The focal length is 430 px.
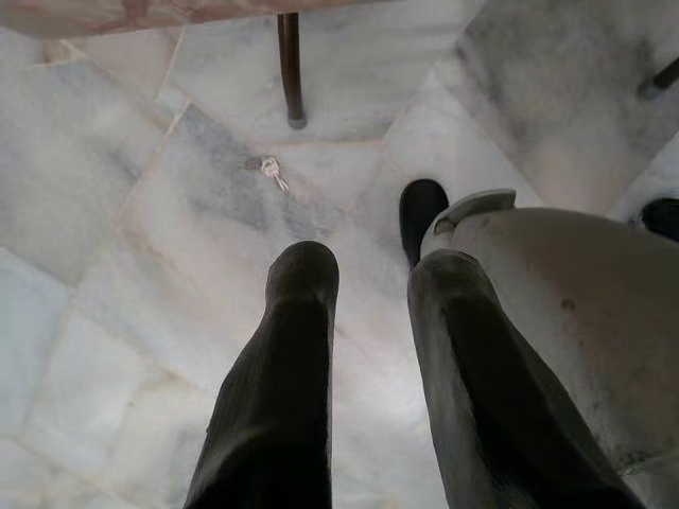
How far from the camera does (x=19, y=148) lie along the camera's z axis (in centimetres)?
61.0

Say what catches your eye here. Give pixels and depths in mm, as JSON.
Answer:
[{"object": "thin dark leg", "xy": [288, 65], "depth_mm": 465}]

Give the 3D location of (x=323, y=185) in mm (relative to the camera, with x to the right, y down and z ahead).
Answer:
(-28, -95, 606)

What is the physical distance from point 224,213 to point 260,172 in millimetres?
80

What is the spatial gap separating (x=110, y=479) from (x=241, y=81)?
67.0cm

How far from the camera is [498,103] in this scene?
581mm

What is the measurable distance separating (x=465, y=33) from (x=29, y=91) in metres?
0.61

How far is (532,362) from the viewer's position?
0.218ft

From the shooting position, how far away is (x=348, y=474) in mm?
685

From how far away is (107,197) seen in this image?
618 millimetres

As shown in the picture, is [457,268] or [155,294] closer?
[457,268]

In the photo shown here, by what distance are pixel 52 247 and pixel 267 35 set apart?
44.1 cm

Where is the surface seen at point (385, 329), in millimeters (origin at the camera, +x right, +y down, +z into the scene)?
(64, 115, 641)

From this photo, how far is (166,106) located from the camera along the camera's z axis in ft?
1.95

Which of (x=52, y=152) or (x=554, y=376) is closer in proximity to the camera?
(x=554, y=376)

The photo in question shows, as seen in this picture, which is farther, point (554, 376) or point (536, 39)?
point (536, 39)

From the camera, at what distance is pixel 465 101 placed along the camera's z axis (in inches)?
22.90

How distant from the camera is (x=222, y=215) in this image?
2.027ft
